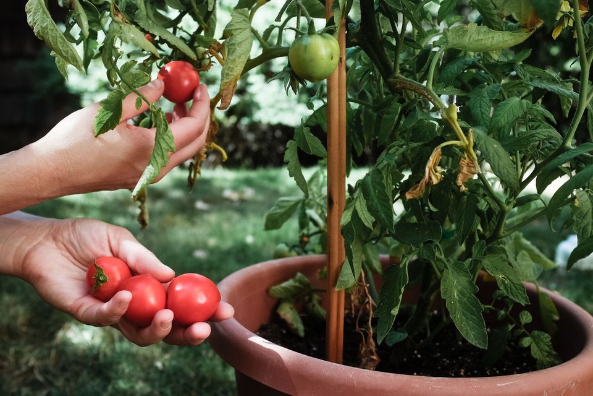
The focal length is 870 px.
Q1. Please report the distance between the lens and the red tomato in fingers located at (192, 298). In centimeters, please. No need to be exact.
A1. 97 centimeters.

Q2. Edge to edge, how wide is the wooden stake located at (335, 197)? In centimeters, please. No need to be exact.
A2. 2 centimeters.

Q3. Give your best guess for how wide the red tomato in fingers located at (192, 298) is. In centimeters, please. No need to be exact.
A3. 6 centimeters.

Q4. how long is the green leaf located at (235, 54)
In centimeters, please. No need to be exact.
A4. 10 centimeters.

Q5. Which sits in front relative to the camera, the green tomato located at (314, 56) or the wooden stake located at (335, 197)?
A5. The green tomato.

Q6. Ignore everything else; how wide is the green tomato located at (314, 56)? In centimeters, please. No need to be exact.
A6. 5 centimeters.

